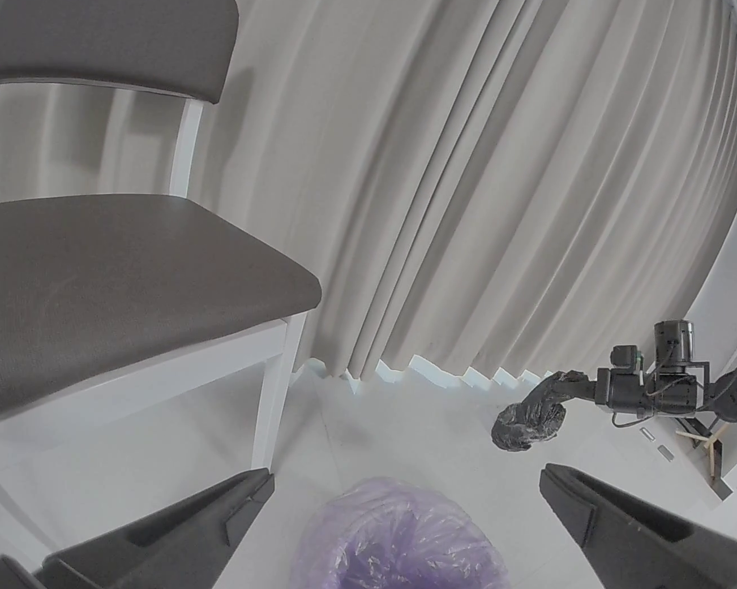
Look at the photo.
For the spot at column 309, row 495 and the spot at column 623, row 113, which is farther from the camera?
I'd go with the spot at column 623, row 113.
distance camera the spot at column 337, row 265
Looks like 75 centimetres.
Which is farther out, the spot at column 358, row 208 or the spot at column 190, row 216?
It's the spot at column 358, row 208.
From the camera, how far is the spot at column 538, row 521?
Roughly 55 centimetres from the viewpoint.
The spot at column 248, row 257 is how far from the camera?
Its depth is about 31 centimetres.
